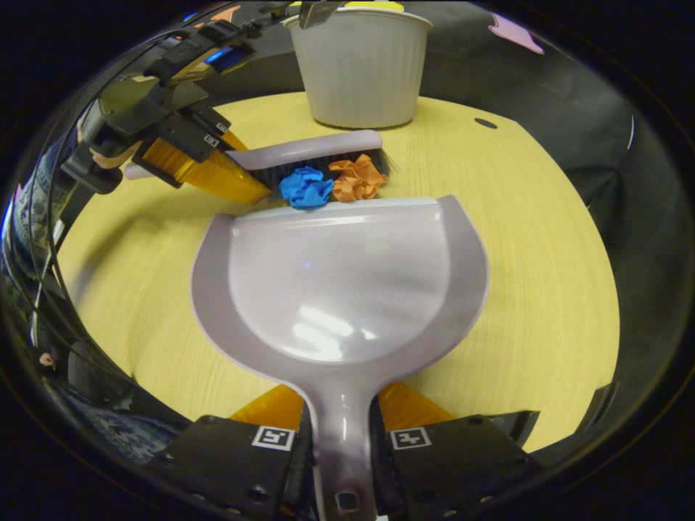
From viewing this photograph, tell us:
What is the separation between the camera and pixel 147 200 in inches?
11.01

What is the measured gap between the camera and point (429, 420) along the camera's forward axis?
0.07m

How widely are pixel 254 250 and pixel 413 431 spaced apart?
0.591 feet

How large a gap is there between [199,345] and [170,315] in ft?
0.17

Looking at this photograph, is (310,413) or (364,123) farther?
(364,123)

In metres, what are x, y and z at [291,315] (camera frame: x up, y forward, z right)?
(-0.044, 0.162, -0.040)

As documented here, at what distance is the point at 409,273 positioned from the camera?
174 mm

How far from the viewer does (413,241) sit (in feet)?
0.60

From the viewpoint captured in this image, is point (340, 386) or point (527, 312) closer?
point (340, 386)

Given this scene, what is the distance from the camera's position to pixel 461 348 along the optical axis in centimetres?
15.2

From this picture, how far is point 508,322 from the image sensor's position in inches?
6.22

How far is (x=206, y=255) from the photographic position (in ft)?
0.53

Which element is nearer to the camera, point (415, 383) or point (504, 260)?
point (415, 383)

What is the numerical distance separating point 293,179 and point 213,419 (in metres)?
0.20

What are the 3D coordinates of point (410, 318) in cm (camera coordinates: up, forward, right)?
(-4.5, 15.8, 4.5)

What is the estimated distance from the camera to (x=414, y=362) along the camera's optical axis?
123mm

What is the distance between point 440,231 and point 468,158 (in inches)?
7.46
